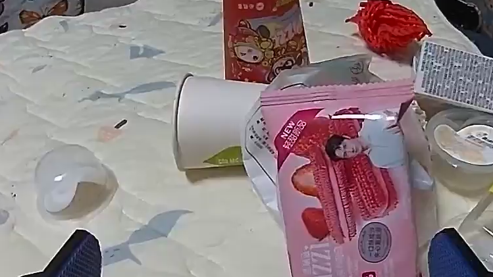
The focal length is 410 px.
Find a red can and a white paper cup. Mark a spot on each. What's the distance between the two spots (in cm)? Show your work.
Red can: at (262, 27), depth ≈ 29.1 cm
White paper cup: at (207, 133), depth ≈ 26.7 cm
Offset across the image ≈ 8.4 cm
Depth offset = 29.1 - 26.7 = 2.4 cm
Distance = √(offset across the image² + depth offset²) = √(8.4² + 2.4²) = 8.7 cm
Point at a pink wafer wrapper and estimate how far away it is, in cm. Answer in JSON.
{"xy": [345, 199], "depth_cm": 18.9}
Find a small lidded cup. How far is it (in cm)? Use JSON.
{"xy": [476, 146], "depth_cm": 24.9}
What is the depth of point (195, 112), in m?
0.267
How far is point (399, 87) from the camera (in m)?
0.190
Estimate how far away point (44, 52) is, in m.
0.519
